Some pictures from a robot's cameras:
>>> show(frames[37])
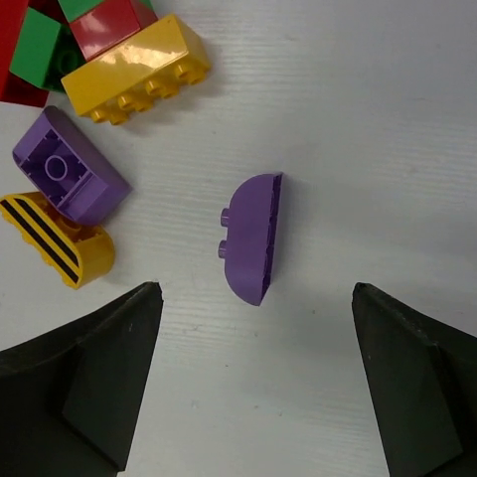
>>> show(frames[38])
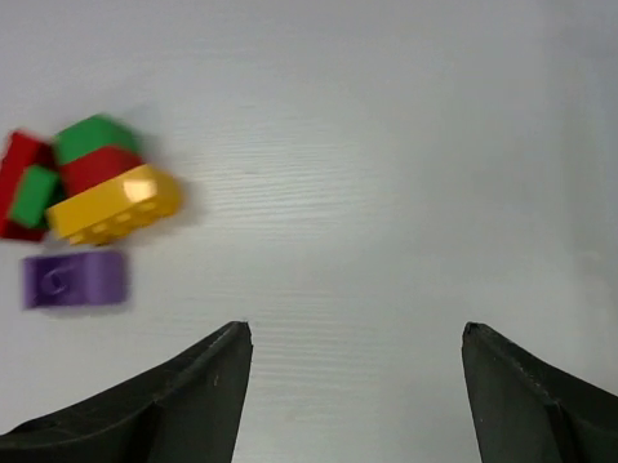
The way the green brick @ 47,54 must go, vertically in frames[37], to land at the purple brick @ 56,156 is down.
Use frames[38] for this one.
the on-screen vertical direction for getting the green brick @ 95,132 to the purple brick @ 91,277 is down
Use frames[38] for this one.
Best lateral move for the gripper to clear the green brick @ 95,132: right.
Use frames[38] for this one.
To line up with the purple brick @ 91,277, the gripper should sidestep left.
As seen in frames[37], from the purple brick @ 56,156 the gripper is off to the right.
